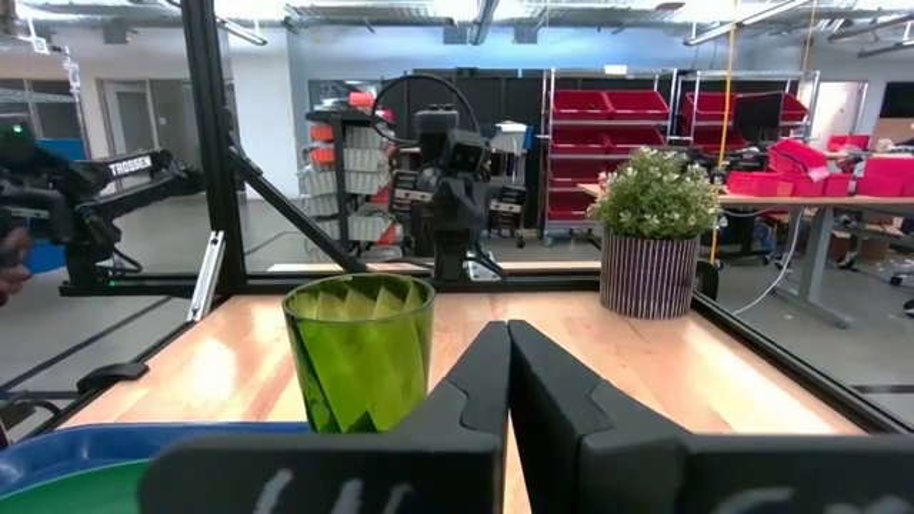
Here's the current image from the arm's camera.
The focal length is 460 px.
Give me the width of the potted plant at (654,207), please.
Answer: 15.4 cm
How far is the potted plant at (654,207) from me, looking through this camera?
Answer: 60.2 cm
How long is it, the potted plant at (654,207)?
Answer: 23.3 cm
